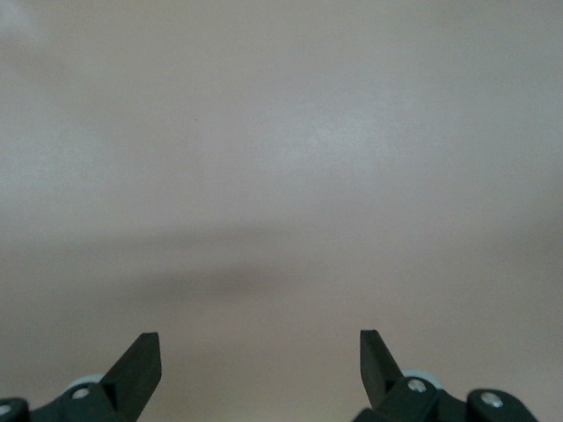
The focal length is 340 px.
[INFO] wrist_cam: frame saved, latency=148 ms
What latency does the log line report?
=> The log line reports a latency of 148 ms.
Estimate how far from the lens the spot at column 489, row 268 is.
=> 0.634 m.
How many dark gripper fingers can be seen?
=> Two dark gripper fingers can be seen.
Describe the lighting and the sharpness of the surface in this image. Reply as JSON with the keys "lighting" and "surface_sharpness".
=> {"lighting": "dim, with soft glare on the surface", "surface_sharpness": "blurry"}
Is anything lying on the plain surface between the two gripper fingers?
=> No, the surface between the fingers is empty.
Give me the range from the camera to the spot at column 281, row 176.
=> 0.613 m.
